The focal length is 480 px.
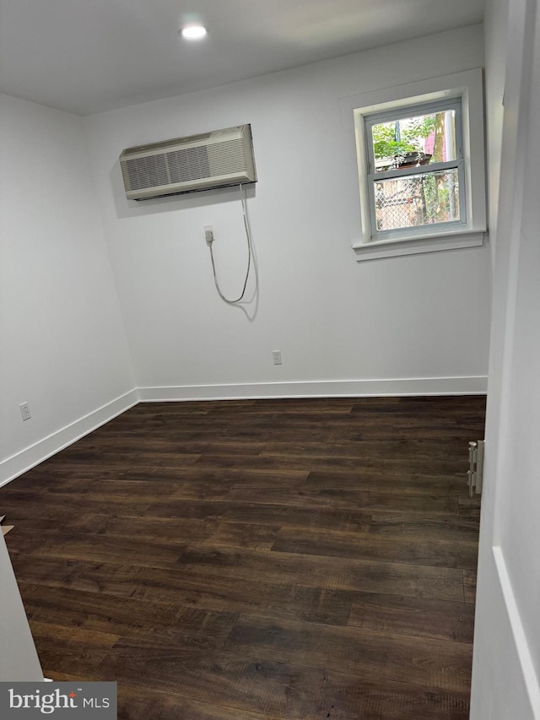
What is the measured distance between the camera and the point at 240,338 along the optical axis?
3.98 m

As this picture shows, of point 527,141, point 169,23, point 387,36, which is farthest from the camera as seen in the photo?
point 387,36

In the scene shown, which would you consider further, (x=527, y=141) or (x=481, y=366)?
(x=481, y=366)

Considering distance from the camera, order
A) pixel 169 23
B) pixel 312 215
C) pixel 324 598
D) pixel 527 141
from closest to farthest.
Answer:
pixel 527 141
pixel 324 598
pixel 169 23
pixel 312 215

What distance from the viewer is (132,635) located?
5.66 feet

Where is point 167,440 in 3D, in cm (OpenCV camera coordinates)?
(-74, 58, 345)

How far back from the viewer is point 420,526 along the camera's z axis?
6.97ft

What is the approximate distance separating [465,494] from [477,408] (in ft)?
3.64

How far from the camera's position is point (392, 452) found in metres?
2.81

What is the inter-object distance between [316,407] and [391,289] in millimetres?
1040

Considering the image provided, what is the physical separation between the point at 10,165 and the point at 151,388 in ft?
6.73

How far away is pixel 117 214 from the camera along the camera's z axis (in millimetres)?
4004

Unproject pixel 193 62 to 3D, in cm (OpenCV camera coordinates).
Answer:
(-48, -187, 302)

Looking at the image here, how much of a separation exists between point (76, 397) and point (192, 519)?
1.79 meters

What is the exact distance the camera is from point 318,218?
353cm

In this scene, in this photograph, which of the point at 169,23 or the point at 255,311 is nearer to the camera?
the point at 169,23

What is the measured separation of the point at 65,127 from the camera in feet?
12.1

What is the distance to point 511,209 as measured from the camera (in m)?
0.69

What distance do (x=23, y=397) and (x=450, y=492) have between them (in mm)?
2751

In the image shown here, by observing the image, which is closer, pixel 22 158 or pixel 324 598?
pixel 324 598

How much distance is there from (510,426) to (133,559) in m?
1.92

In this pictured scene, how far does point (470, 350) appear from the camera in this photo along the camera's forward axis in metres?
3.47

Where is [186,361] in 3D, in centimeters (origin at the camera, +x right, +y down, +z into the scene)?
(-72, 1, 419)
